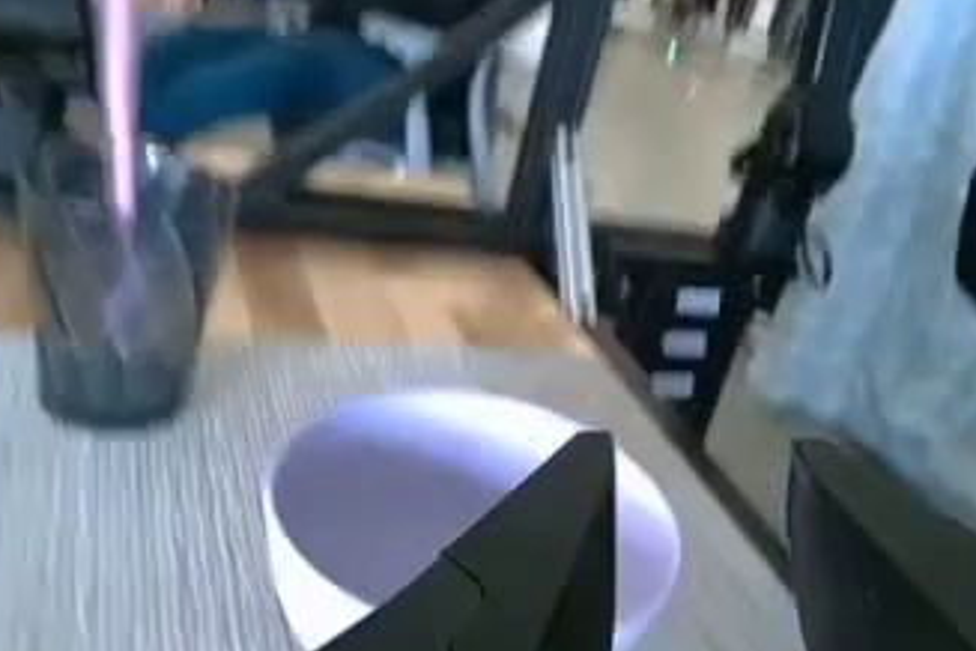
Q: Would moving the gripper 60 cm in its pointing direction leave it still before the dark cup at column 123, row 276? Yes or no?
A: no
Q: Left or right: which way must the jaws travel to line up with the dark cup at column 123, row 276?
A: My answer: left.
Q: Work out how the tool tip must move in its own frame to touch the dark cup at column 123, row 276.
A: The gripper should go 24.3 cm to the left, 7.5 cm down and 32.1 cm forward.
